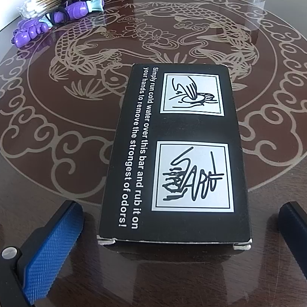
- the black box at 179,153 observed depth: 9 cm
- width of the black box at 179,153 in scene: 5 cm
